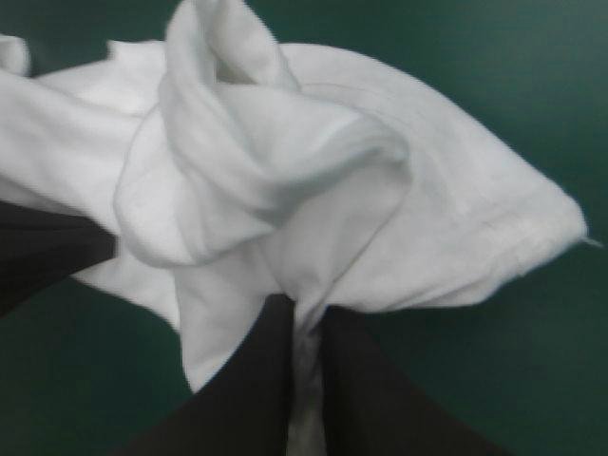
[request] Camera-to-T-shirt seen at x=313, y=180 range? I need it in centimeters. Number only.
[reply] 11.3
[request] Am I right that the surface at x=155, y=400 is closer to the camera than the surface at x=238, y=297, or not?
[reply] no
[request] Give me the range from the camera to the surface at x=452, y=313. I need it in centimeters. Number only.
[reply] 18.6
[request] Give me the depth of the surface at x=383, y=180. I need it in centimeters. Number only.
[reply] 11.4
